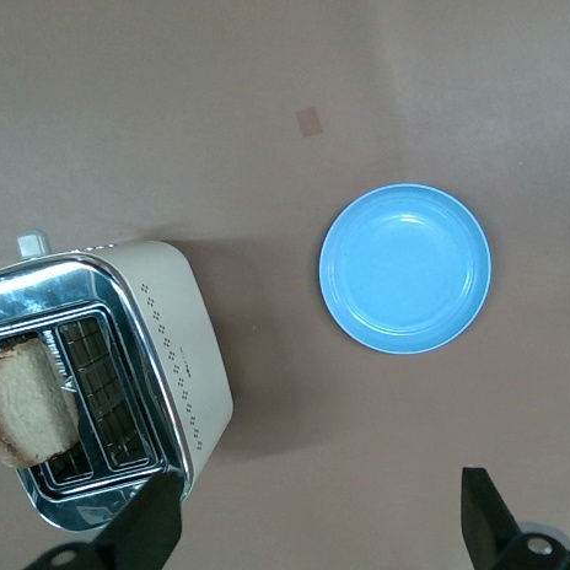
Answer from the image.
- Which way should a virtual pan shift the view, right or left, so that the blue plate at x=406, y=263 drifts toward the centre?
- Right
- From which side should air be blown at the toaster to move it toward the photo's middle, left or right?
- Left
